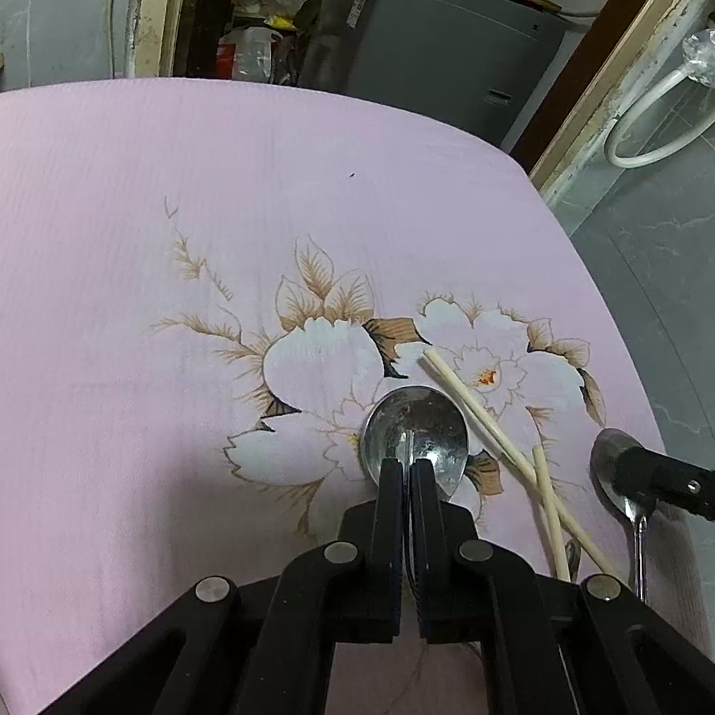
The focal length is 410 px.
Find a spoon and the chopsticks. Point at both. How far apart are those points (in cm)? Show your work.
Spoon: at (416, 430), depth ≈ 14.6 cm
Chopsticks: at (478, 413), depth ≈ 17.6 cm
Difference in the image plane ≈ 2.8 cm
Depth difference = 17.6 - 14.6 = 3.0 cm
Straight-line distance = √(difference in the image plane² + depth difference²) = √(2.8² + 3.0²) = 4.1 cm
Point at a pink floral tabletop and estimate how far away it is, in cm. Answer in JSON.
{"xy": [77, 303], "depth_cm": 13.1}
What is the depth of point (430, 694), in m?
0.107
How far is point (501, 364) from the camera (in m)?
0.198
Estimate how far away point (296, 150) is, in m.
0.215
